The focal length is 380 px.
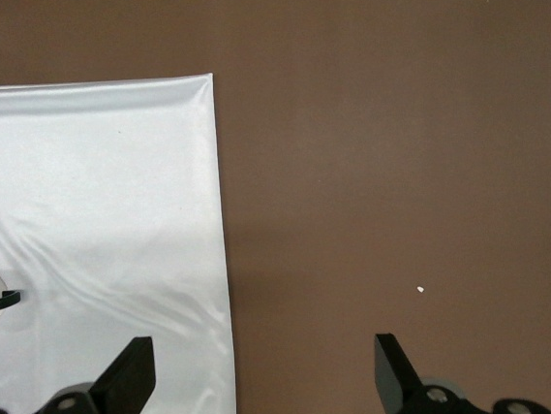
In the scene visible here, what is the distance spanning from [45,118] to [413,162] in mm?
570

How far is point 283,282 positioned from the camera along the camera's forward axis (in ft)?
1.933

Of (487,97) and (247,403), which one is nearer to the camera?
(487,97)

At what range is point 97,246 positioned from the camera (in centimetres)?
59.2

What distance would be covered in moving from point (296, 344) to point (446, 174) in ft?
1.172

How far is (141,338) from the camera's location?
0.497 feet

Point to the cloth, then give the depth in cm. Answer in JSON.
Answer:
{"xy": [105, 184], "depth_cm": 58.7}

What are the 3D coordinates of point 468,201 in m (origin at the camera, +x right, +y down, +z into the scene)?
(0.302, -0.009, 0.574)

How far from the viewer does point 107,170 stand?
0.586 metres

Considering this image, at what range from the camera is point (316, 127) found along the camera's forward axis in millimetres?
575

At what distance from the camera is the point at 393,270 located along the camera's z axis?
58.3cm

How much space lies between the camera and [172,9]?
572 millimetres

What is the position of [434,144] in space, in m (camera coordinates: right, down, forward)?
(0.247, -0.096, 0.571)

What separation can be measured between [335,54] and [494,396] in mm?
599

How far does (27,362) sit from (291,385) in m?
0.420

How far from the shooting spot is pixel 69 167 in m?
0.587
